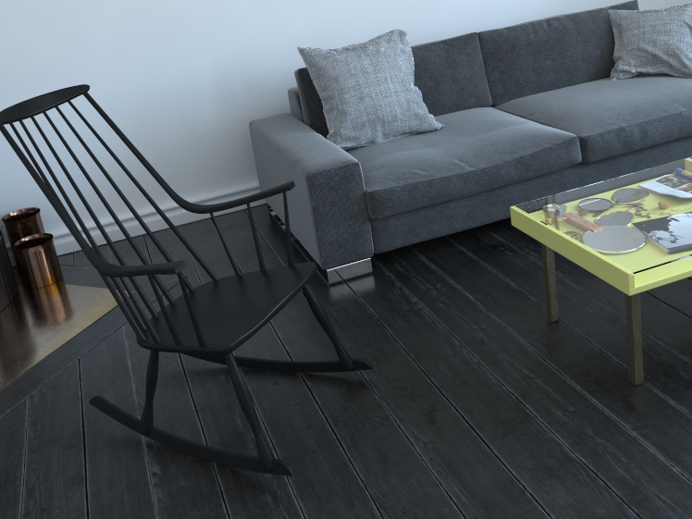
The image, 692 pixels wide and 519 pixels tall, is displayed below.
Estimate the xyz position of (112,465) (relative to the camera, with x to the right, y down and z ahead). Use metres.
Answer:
(-0.67, 0.58, 2.40)

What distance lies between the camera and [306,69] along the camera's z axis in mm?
3721

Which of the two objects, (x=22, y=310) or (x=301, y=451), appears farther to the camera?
(x=22, y=310)

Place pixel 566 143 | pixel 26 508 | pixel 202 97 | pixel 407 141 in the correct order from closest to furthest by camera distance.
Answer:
pixel 26 508 → pixel 566 143 → pixel 407 141 → pixel 202 97

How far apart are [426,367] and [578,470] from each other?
0.63 metres

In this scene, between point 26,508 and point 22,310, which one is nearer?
point 26,508

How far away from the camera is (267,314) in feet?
7.35

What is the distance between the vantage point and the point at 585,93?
3.86 m

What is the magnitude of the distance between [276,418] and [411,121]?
63.5 inches

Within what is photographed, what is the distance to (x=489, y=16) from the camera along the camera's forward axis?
4314 mm

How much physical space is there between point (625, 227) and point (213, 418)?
982cm

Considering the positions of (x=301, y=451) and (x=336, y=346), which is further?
(x=336, y=346)

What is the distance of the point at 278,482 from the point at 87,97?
130 cm

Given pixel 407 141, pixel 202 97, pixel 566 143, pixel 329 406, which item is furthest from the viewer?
pixel 202 97

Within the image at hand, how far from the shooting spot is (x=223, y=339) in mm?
2162

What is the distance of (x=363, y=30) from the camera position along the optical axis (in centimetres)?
411

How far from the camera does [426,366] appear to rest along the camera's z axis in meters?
2.64

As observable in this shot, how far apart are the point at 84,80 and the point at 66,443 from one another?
1887 mm

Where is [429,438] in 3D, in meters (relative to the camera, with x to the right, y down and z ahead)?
(0.23, 0.48, 2.31)

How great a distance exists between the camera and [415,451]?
2272mm

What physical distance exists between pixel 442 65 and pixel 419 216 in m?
1.00

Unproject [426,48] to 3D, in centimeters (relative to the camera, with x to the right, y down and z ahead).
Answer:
(39, -102, 388)

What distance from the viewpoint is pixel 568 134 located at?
337 cm
